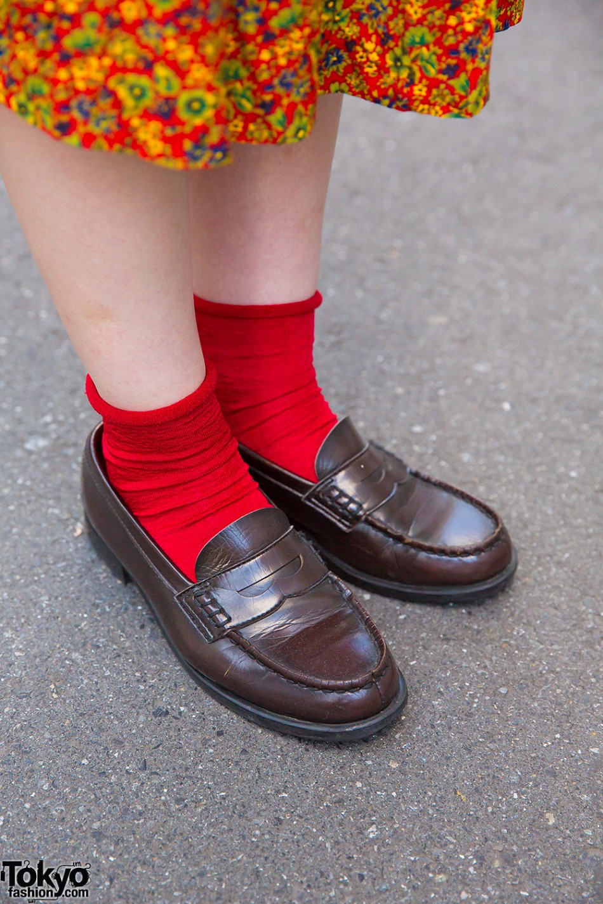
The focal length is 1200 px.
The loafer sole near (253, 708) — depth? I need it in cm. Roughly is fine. Roughly 69 centimeters
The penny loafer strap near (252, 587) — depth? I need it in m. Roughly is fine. Roughly 0.69 meters
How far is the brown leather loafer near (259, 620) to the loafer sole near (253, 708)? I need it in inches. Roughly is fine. Roughly 2 inches
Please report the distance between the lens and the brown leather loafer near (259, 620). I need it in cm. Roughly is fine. Roughly 69 centimeters
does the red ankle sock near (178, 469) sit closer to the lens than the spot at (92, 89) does No
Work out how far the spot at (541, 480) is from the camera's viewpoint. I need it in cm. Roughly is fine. Roughly 89 centimeters
